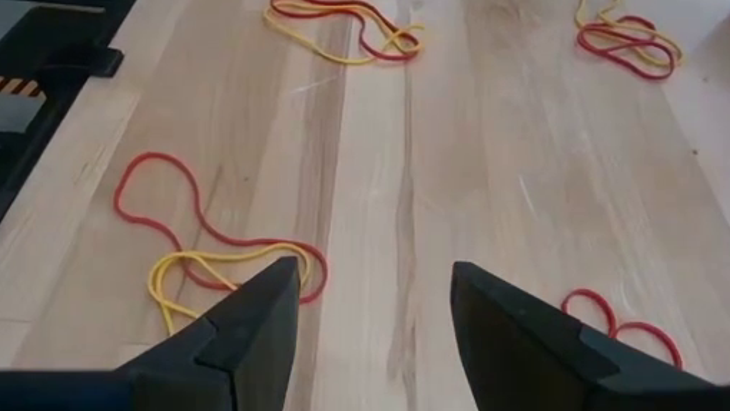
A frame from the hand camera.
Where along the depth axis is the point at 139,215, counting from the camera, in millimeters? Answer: 256 millimeters
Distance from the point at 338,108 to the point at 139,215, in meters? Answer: 0.145 meters
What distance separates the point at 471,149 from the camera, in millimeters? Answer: 305 millimeters
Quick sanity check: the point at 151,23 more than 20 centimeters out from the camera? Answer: Yes
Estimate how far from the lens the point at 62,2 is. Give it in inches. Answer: 69.5 inches
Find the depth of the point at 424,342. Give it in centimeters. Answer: 22.8 centimeters
